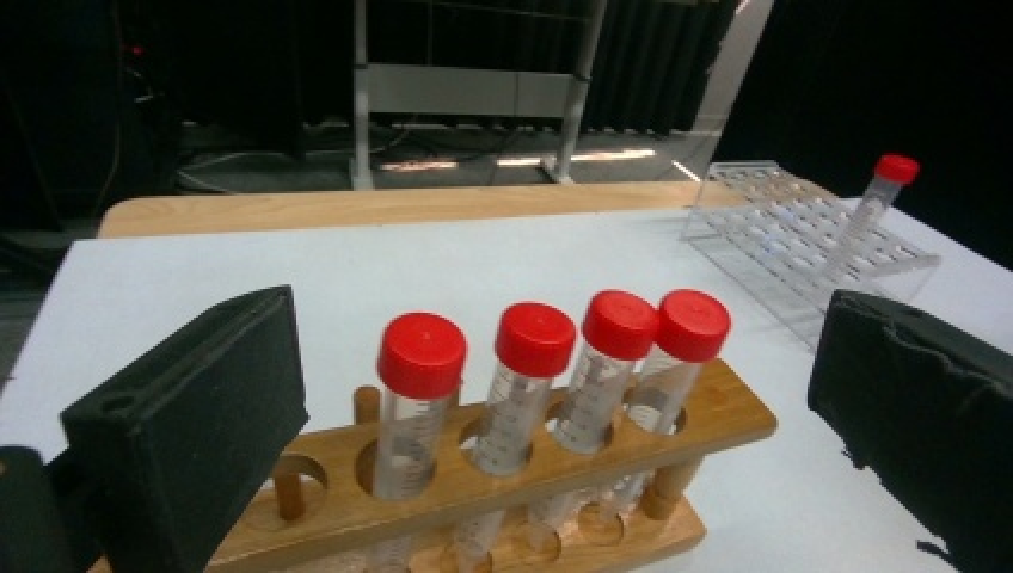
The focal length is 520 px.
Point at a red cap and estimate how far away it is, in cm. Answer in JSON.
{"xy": [424, 347], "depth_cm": 12.3}
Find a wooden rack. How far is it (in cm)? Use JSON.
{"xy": [314, 519], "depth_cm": 13.3}
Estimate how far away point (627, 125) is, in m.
2.510
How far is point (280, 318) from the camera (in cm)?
7.8
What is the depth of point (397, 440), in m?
0.131
